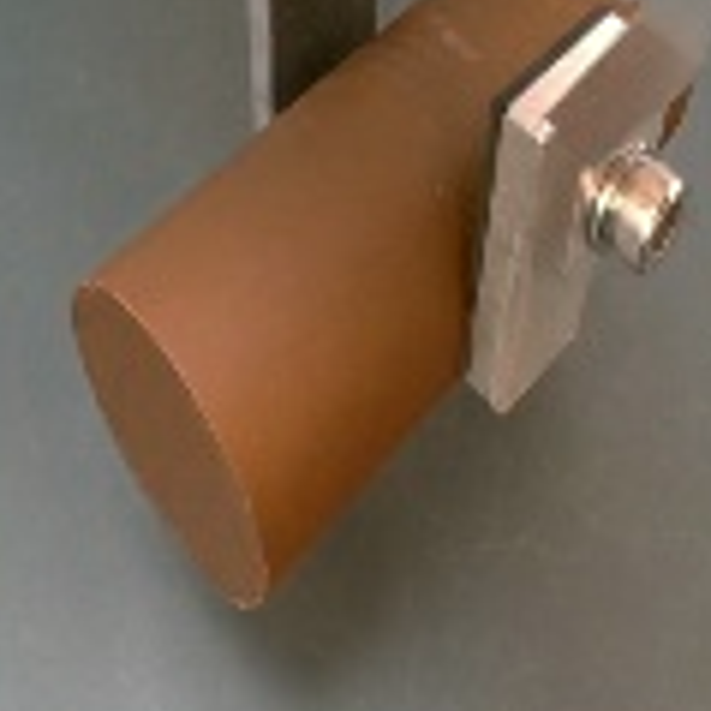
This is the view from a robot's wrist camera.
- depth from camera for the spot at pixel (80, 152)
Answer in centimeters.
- approx. 21.3 centimeters
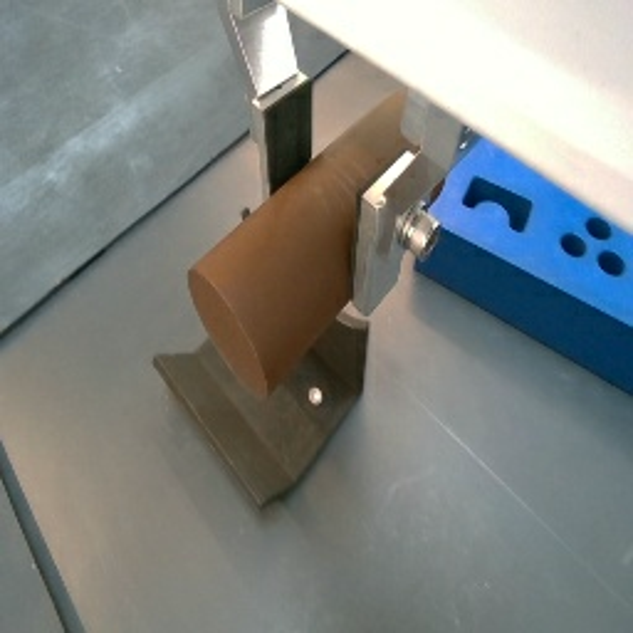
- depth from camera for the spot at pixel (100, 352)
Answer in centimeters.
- approx. 33.7 centimeters
